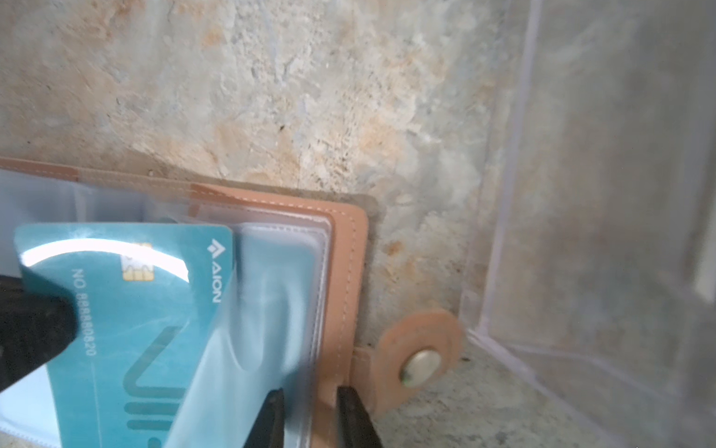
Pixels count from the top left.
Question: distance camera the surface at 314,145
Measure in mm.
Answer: about 97 mm

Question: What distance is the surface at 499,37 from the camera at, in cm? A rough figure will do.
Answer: about 9 cm

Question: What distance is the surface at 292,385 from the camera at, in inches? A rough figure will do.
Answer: about 4 in

